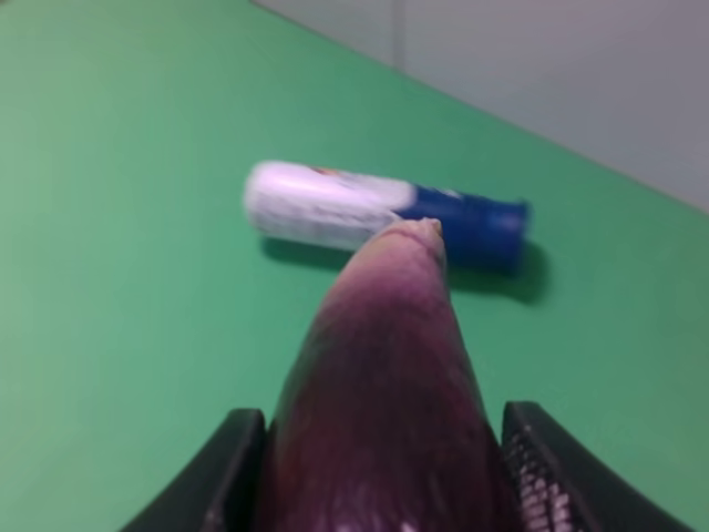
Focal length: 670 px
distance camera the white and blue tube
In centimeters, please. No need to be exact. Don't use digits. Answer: Forty centimetres
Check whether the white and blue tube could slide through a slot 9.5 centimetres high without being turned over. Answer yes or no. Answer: Yes
